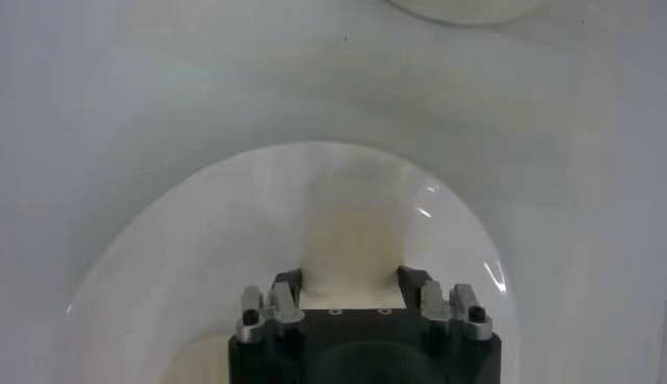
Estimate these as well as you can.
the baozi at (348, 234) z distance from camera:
10 inches
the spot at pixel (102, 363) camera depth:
8 inches
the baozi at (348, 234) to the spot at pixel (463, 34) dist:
7 inches
